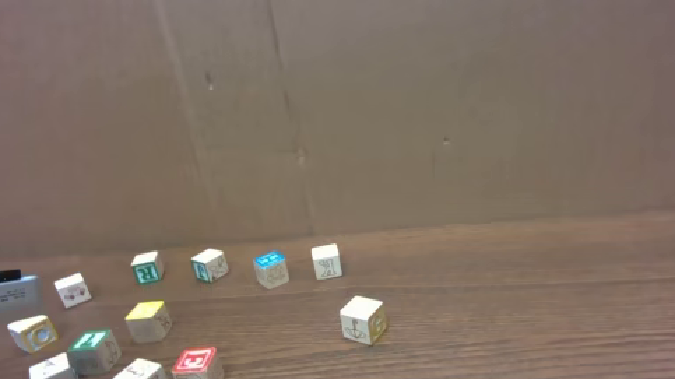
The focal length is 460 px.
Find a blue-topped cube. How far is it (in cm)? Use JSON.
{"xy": [273, 272], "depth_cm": 52.6}
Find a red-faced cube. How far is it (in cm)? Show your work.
Pixel: (196, 371)
Endpoints: (172, 373), (222, 373)
Size in pixels = 222 - 172 = 50 px
True size ≈ 4.0 cm
Distance from the camera = focal length · true size / size in pixels = 460 · 4.0 / 50 = 36.8 cm
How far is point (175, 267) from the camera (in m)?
0.623
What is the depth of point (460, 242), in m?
0.569
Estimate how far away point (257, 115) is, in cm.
59.8
